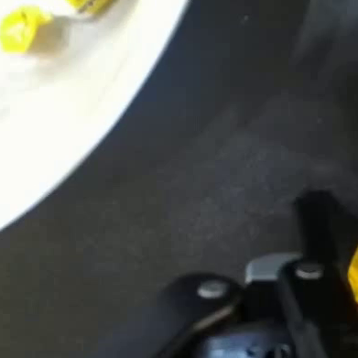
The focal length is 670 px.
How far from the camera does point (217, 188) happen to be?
181 millimetres

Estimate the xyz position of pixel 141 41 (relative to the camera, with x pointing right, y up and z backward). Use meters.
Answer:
(-0.005, 0.020, -0.097)

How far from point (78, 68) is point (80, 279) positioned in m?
0.06

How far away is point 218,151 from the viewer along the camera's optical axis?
17.8 centimetres

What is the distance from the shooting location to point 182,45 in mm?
175

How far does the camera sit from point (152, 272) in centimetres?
19.1

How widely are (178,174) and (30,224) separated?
0.05 m

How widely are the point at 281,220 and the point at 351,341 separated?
8.2 centimetres

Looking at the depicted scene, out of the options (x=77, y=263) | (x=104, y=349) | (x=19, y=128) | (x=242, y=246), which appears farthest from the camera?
(x=77, y=263)

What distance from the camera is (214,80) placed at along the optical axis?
0.17 metres

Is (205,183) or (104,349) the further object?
(205,183)

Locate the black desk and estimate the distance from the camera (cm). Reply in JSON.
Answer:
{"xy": [224, 145], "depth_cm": 17.7}

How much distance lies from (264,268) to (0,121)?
0.250 ft

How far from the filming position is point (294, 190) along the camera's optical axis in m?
0.17

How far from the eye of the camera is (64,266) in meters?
0.20

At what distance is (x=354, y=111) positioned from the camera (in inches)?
6.53

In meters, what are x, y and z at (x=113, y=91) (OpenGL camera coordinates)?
(-0.009, 0.013, -0.100)

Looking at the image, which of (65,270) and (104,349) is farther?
(65,270)
